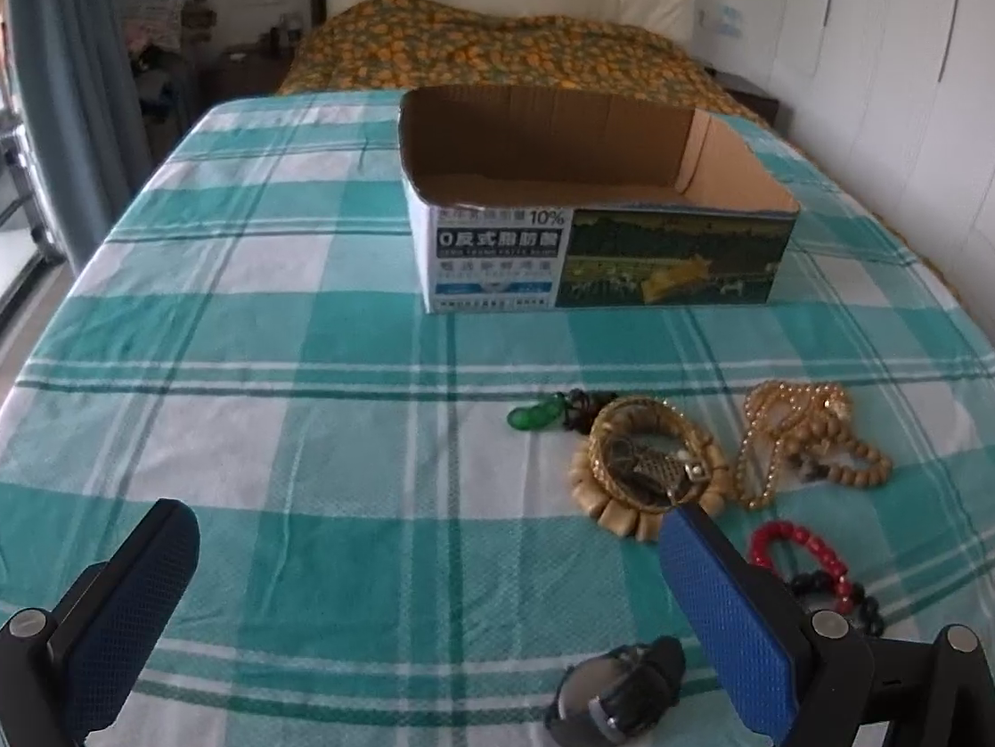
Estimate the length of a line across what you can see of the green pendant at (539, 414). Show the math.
Physical span ≈ 3.2 cm
Edges: (510, 425), (564, 406)
Apparent span = √((564 - 510)² + (425 - 406)²) = 57 px
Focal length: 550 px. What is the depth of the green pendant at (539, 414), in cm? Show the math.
Depth = focal length × physical span / apparent span = 550 × 3.2 / 57 = 30.9 cm
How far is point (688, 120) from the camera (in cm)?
46.3
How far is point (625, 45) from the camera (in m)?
1.947
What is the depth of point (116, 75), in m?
1.477
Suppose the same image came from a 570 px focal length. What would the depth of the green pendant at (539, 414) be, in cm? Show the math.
Depth = focal length × physical span / apparent span = 570 × 3.2 / 57 = 32.0 cm
